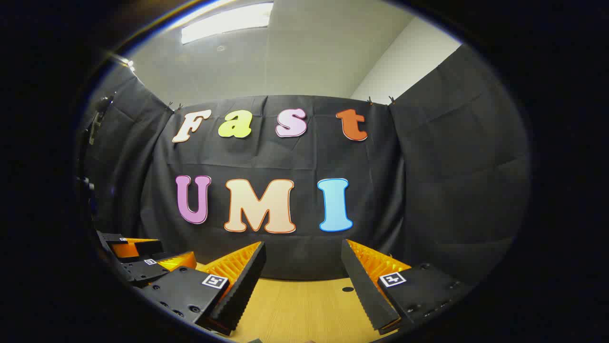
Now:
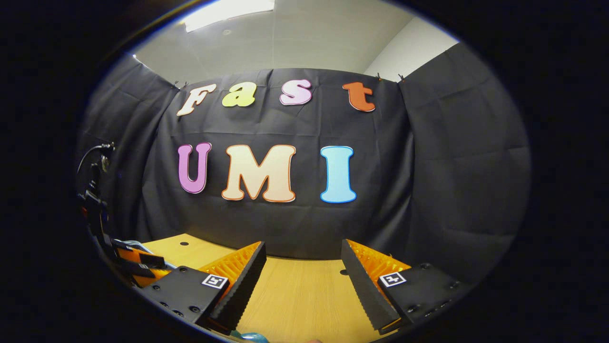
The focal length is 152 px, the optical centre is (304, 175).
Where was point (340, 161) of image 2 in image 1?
[337, 193]
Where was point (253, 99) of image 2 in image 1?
[249, 130]
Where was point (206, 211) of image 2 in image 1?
[208, 241]
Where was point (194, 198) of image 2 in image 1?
[196, 228]
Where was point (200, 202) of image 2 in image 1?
[202, 232]
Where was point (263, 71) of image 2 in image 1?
[258, 98]
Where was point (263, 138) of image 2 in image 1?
[262, 172]
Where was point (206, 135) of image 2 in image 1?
[204, 167]
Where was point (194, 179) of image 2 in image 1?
[195, 210]
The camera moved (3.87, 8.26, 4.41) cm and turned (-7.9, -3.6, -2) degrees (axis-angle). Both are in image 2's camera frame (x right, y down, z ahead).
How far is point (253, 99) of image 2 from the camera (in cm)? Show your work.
Match in image 1: (249, 130)
Lens distortion: too large to triangulate
Depth ≈ 80.9 cm
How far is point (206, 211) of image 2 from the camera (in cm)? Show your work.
Match in image 1: (208, 241)
Lens distortion: too large to triangulate
Depth ≈ 69.2 cm
